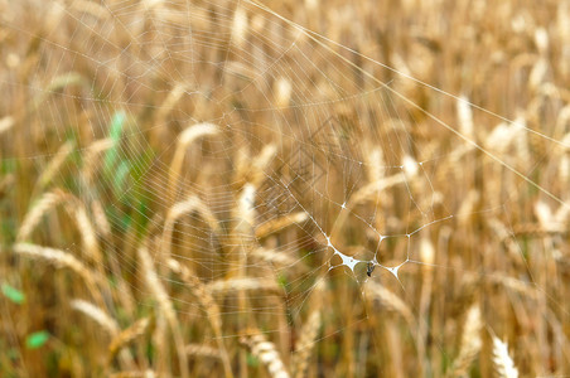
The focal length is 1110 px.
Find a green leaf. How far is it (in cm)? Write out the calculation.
Position in the image: (116, 140)
Endpoints: (107, 175), (120, 111)
Apparent size = √((120 − 107)² + (175 − 111)²) = 65 px
Actual size ≈ 6.5 cm
Depth = focal length × actual size / apparent size = 1110 × 6.5 / 65 = 111.0 cm
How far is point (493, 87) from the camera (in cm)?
131.2
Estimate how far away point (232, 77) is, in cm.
120.2
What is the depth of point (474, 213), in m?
1.059
